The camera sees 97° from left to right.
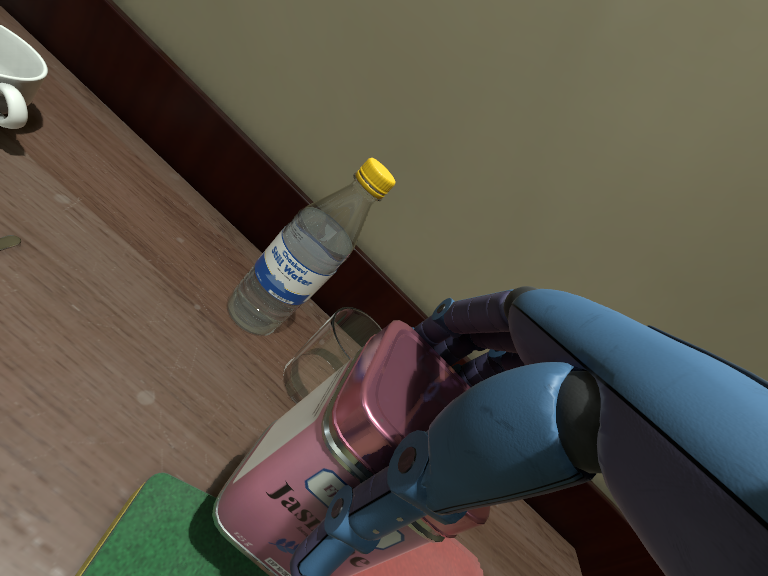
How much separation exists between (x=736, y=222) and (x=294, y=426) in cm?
46.8

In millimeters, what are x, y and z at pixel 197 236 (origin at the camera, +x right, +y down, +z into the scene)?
(-217, -60, 397)

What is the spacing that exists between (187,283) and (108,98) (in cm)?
28.5

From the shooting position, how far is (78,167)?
34.1cm

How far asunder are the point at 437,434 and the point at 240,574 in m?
0.196

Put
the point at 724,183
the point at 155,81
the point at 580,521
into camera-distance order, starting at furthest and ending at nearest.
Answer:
the point at 580,521, the point at 155,81, the point at 724,183

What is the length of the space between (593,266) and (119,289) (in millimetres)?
485

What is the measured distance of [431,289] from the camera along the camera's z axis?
453 millimetres

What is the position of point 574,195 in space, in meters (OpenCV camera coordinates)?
(0.209, -0.101, 0.374)

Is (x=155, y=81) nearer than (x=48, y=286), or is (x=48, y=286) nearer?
(x=48, y=286)

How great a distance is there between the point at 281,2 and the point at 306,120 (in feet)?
0.372

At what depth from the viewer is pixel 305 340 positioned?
41.7 cm

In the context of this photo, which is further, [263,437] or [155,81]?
[155,81]

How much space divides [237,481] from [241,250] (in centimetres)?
32.0

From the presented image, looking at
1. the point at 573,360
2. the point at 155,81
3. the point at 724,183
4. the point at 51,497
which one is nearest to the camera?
the point at 573,360

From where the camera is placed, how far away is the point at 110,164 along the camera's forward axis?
0.372 meters

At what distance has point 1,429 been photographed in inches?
7.67

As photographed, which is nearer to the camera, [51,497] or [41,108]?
[51,497]

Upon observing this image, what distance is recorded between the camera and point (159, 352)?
284 millimetres

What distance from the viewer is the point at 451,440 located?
9.2cm

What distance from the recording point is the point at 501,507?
0.488 m

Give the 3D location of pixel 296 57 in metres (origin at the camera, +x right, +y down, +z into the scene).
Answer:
(-0.097, -0.255, 0.378)

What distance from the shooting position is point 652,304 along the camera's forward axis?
0.402 meters
